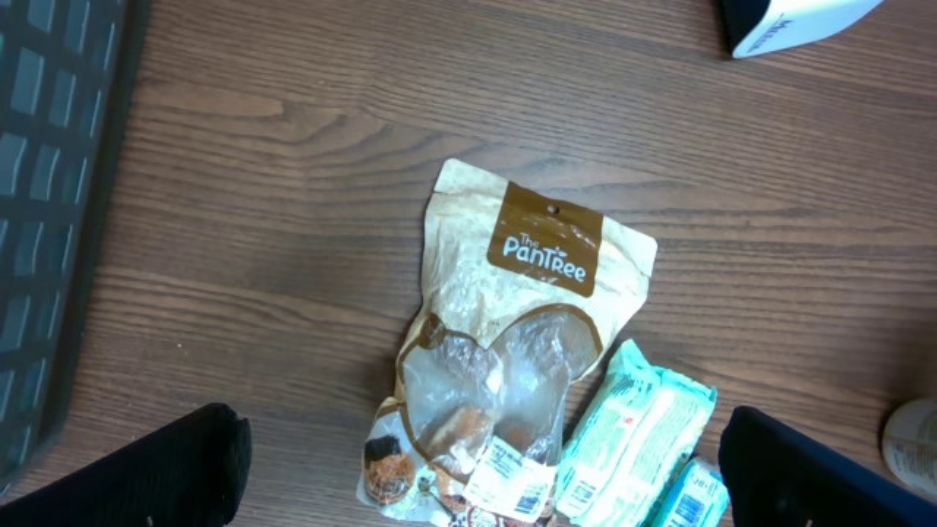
> What planar move lines the claw up with the white barcode scanner located at (769, 24), no forward motion?
A: right by 18.3 cm, up by 7.8 cm
B: left by 18.3 cm, up by 7.8 cm
C: right by 18.3 cm, down by 7.8 cm
D: left by 18.3 cm, down by 7.8 cm
A: right by 18.3 cm, up by 7.8 cm
> Check whether the tan PanTree snack bag located at (538, 268) sits less than 10 cm away from the jaw tips.
A: No
B: Yes
A: No
> Would the white barcode scanner located at (769, 24) remain out ahead of the end effector after it moves 10 cm forward?
A: No
B: Yes
B: Yes
